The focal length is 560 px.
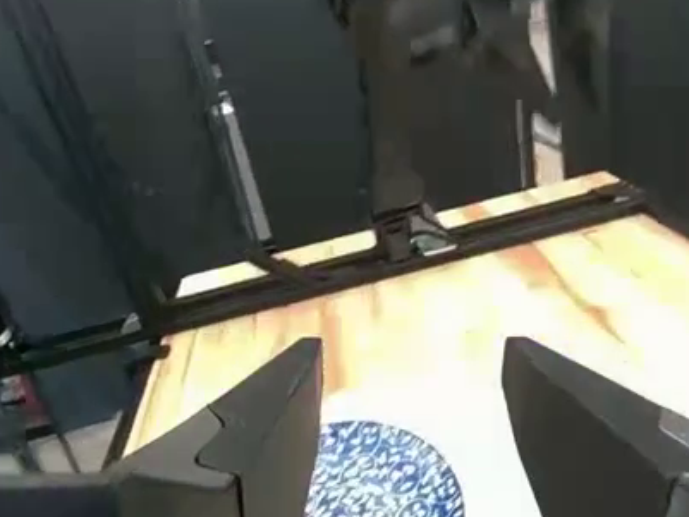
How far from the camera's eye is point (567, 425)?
3.07 inches

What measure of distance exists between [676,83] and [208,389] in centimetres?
156.2

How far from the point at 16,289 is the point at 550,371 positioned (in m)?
1.75

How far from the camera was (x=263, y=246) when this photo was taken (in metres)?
1.65

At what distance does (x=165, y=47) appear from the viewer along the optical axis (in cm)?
139.3

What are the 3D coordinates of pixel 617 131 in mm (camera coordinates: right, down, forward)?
(798, -371, 1601)

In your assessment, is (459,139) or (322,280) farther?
(459,139)

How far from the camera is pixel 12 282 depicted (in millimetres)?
1553

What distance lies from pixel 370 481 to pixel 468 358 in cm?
19.2

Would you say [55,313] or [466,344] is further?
[55,313]

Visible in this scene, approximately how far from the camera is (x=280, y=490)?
2.85 inches

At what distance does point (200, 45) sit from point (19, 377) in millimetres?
906

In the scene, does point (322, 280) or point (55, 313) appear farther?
point (55, 313)

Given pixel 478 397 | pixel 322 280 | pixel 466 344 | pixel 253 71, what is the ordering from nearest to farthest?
1. pixel 478 397
2. pixel 466 344
3. pixel 322 280
4. pixel 253 71

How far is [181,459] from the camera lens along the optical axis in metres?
0.06

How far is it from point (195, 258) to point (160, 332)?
0.85 metres

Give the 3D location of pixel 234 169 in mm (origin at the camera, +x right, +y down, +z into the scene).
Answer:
(-301, -245, 1536)

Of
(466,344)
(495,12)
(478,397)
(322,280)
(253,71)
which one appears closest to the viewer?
(495,12)

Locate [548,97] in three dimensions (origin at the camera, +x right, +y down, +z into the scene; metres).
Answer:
(0.130, -0.103, 0.350)

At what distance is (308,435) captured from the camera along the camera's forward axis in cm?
8.9

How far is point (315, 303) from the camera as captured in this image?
0.79 metres

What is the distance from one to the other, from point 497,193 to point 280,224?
0.66m

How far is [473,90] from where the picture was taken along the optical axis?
1549 mm
